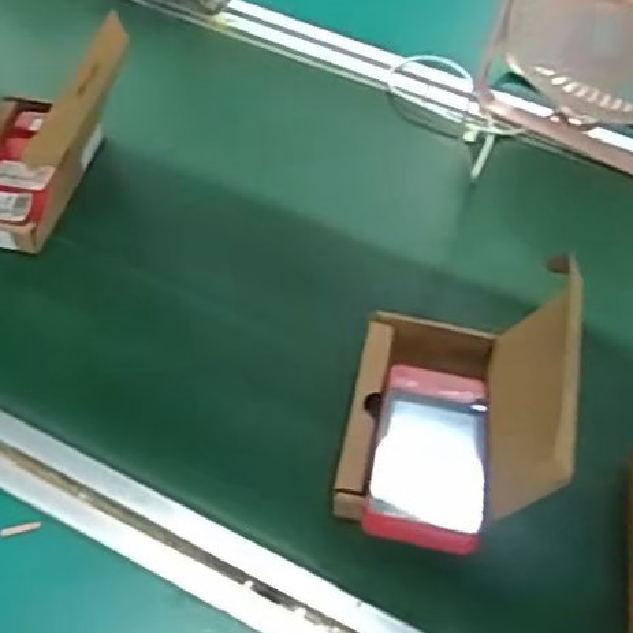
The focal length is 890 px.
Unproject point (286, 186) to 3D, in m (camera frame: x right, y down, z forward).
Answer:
(-0.023, -0.101, 0.691)

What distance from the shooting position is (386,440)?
53.1cm

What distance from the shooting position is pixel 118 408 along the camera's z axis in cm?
58.0

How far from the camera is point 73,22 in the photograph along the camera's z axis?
0.844 meters

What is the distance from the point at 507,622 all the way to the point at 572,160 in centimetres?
40.0

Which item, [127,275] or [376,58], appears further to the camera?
[376,58]

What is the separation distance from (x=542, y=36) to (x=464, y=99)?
8.2cm

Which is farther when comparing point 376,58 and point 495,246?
point 376,58

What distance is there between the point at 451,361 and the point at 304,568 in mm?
160

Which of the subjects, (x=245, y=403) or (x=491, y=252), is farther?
(x=491, y=252)

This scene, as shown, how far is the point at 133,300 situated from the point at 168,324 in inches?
1.34

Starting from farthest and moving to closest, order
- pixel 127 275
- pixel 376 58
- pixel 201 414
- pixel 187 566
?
pixel 376 58 > pixel 127 275 > pixel 201 414 > pixel 187 566

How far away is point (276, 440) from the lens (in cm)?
57.1

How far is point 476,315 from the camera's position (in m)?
0.638

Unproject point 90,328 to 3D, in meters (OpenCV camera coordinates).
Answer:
(-0.155, 0.008, 0.619)

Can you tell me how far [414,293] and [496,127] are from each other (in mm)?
193

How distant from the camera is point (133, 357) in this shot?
0.605 metres

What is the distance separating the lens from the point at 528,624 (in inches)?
19.27

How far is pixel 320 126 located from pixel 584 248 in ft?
0.766

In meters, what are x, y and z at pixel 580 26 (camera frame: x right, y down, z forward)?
(0.214, -0.235, 0.711)

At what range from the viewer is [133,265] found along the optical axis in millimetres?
652

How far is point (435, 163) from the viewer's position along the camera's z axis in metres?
0.707

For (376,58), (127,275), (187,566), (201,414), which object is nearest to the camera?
(187,566)
